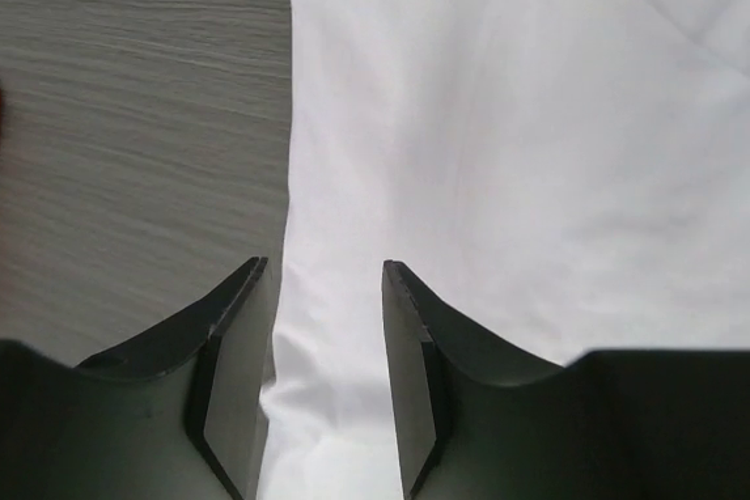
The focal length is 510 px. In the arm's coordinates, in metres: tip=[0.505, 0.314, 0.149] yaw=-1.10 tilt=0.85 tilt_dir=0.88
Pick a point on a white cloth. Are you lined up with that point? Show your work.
White cloth: pixel (521, 85)
Spot straight below the gripper: (427, 215)
Error right in the picture ≈ 0.042 m
Error up in the picture ≈ 0.064 m
Picture right, in the arm's axes = (cos(yaw), sin(yaw)) = (cos(-1.10), sin(-1.10)) = (0.454, -0.891)
Picture up, in the arm's axes = (-sin(yaw), cos(yaw)) = (0.891, 0.454)
Move = error right × picture right + error up × picture up = 0.042 × (0.454, -0.891) + 0.064 × (0.891, 0.454) = (0.076, -0.008) m
Goal = tip + move = (0.505, 0.314) + (0.076, -0.008) = (0.581, 0.306) m
Distance to move = √(0.076² + (-0.008)²) = 0.076 m
Lined up (within 0.02 m)? 0.076 ≥ 0.02, so no
